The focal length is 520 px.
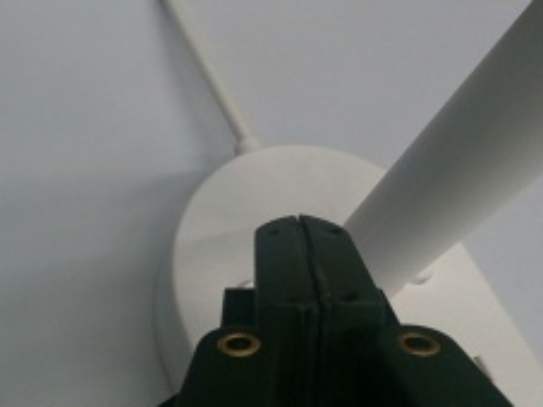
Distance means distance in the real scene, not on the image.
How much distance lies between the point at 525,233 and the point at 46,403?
0.671ft

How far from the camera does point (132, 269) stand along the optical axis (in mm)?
162

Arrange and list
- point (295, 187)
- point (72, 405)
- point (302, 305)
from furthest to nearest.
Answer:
point (295, 187)
point (72, 405)
point (302, 305)

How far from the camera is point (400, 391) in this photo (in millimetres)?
63

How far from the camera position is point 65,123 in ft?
0.602

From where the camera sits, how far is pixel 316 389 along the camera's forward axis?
0.077m

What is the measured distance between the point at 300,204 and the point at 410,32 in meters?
0.179

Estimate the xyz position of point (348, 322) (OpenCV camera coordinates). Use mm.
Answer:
(11, 17, 76)

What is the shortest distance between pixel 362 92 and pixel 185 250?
0.147m

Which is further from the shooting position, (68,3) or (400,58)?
(400,58)

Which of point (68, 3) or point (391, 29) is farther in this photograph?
point (391, 29)

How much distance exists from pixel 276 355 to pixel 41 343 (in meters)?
0.099

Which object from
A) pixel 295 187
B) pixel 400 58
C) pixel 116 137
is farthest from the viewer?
pixel 400 58

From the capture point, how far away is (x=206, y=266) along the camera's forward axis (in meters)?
0.135

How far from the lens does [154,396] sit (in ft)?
0.468

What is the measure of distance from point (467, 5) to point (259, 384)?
331 millimetres

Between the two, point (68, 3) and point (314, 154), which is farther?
point (68, 3)

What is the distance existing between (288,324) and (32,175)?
12.5 cm

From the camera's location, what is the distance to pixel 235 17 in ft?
0.818

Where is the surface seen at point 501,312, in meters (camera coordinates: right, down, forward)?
(0.070, 0.034, 0.161)

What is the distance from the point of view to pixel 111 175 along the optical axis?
178 mm

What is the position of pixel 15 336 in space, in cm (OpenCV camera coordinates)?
(-7.1, 3.7, 13.9)

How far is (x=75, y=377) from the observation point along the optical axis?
138mm
